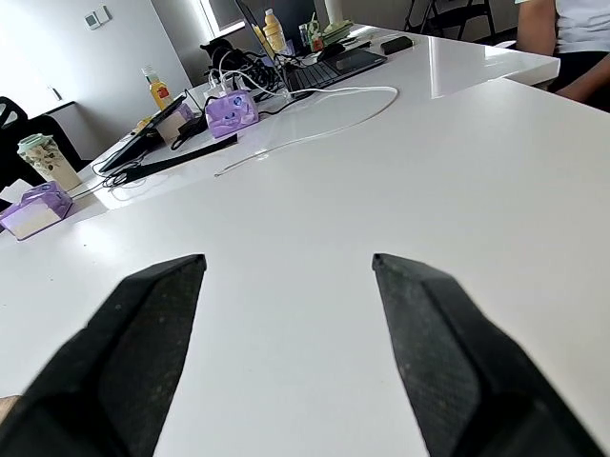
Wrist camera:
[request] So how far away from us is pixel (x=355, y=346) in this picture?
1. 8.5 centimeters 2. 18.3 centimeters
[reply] 2
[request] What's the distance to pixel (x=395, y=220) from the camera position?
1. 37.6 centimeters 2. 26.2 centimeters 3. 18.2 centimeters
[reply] 2
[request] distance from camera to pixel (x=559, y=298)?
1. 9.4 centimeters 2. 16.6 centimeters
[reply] 2
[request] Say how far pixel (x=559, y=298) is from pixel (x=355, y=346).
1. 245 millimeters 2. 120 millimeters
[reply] 2
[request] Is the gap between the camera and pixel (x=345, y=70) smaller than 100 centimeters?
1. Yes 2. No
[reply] 1
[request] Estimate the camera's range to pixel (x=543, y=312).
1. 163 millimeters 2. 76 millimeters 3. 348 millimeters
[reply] 1
